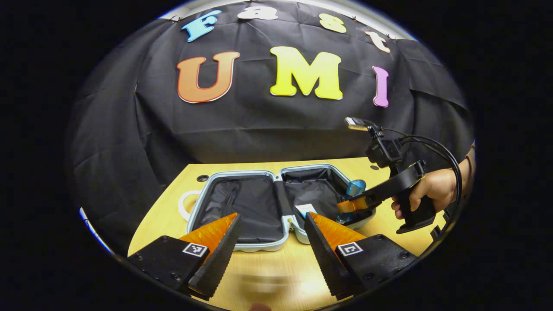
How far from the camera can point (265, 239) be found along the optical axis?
0.234m

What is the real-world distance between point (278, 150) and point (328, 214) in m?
0.380

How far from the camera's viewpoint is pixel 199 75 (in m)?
0.446

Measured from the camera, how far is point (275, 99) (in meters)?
0.520

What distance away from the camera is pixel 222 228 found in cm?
10.4

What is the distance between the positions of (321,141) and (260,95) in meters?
0.355

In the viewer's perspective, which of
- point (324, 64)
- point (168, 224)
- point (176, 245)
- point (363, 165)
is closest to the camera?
point (176, 245)

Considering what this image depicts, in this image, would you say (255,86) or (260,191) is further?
(255,86)

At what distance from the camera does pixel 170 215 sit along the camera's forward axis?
0.293 m

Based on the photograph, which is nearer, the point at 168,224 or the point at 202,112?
the point at 168,224

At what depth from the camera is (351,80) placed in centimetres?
49.0

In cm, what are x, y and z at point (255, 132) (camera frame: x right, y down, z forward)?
(-8.4, -12.3, 57.1)

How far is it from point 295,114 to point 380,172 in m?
0.520

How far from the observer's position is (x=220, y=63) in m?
0.436

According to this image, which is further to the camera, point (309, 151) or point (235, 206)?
point (309, 151)

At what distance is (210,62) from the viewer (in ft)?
1.401

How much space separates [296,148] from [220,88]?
457mm

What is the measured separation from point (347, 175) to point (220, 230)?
1.836ft

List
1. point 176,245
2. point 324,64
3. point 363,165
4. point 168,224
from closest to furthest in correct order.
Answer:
point 176,245
point 168,224
point 324,64
point 363,165

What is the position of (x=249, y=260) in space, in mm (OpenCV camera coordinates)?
(-53, 249, 216)

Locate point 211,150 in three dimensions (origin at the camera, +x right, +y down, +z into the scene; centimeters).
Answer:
(-29.3, -4.2, 58.7)

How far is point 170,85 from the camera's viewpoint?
1.413 feet

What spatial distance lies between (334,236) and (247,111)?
1.820 feet
